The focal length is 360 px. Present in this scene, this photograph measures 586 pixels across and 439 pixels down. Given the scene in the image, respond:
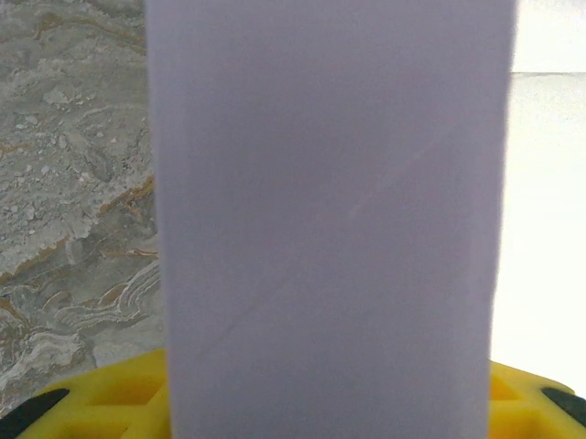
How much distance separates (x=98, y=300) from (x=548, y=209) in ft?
0.789

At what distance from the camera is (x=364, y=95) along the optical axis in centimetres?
5.7

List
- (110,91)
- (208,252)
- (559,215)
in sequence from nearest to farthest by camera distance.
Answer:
(208,252) → (110,91) → (559,215)

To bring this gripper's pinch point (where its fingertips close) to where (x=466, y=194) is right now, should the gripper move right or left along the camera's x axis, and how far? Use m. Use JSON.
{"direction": "right", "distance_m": 0.027}

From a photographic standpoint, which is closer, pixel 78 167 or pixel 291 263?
pixel 291 263

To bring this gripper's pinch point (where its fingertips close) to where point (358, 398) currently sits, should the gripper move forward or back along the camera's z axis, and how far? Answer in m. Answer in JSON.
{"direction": "back", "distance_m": 0.035}

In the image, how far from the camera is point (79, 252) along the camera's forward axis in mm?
178

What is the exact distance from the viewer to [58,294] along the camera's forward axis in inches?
7.05

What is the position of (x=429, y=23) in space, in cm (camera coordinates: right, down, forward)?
(2.1, -3.2, 5.7)

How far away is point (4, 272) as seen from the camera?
0.176 meters

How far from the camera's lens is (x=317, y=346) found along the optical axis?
0.190ft

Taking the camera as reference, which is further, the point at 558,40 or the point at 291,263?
the point at 558,40

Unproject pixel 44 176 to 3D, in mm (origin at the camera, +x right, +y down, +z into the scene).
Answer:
(-123, -21, 173)

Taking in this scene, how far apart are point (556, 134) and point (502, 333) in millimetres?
110

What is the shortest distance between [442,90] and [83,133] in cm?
17.1

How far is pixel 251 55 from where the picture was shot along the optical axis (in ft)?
0.179

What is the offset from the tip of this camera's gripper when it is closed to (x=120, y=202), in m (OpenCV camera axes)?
(-0.089, -0.044, 0.083)

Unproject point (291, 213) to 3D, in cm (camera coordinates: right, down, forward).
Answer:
(-0.1, -0.1, 5.7)

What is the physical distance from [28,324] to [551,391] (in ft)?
0.711

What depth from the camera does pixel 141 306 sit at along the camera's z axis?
0.599 feet

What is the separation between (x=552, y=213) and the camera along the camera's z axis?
19.1 cm

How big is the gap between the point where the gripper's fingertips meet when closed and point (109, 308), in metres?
0.132

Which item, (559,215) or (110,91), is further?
(559,215)

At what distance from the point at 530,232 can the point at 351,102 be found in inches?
7.08

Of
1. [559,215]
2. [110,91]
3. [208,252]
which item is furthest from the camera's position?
[559,215]

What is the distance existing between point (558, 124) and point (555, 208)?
4.4 cm

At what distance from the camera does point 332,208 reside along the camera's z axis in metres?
0.057
